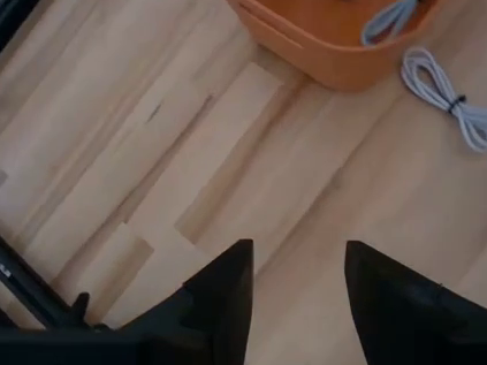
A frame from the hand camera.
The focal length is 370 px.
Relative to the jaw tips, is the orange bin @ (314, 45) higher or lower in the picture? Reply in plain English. In the picture, the orange bin @ (314, 45) appears higher than the jaw tips.
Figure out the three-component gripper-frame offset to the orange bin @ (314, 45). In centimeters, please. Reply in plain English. 1.9 centimeters to the right, 6.4 centimeters up and 17.1 centimeters forward to reach the orange bin.
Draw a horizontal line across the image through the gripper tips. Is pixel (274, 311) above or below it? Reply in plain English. Pixel (274, 311) appears below the gripper tips in the image.
